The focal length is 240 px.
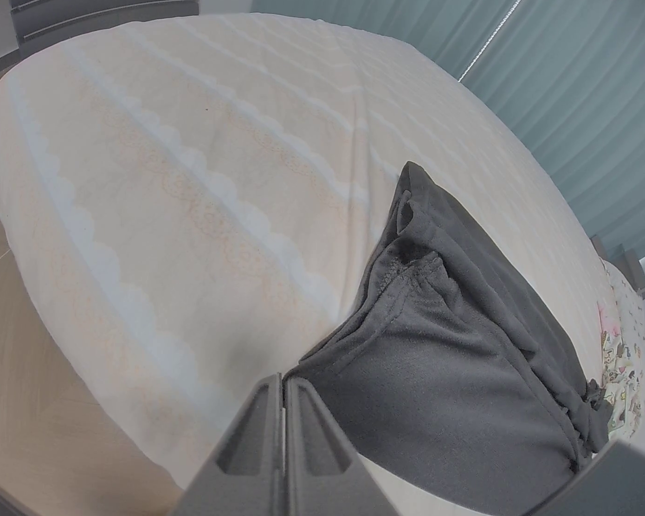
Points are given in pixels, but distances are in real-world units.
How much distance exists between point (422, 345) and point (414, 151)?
218mm

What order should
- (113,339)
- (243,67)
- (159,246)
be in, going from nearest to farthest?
(113,339) → (159,246) → (243,67)

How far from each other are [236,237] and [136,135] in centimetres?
10.4

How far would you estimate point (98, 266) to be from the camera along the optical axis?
8.2cm

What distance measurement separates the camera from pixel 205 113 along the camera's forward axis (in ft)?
0.499

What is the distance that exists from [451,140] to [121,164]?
42.4 cm

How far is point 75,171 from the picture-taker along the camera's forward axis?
0.090m

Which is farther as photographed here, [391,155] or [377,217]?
[391,155]

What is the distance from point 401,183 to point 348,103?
0.125m

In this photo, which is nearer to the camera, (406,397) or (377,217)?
(406,397)

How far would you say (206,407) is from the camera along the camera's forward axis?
0.268 feet

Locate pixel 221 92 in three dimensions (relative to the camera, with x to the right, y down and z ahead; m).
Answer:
(-0.084, -0.146, 0.172)

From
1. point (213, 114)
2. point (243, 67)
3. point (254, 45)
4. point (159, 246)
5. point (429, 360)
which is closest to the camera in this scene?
point (159, 246)

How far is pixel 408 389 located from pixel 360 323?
4.5 cm

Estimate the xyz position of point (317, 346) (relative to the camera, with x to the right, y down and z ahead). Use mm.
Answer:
(-2, 43, 113)

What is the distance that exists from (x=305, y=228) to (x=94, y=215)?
0.118m

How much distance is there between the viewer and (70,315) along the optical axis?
0.224ft

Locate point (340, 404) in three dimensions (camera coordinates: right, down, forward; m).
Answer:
(0.010, 0.068, 0.103)

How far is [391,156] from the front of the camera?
0.748 feet

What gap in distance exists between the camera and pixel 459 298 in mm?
165

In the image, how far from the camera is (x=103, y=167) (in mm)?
100

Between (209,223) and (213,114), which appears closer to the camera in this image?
(209,223)

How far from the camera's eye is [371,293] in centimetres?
13.4
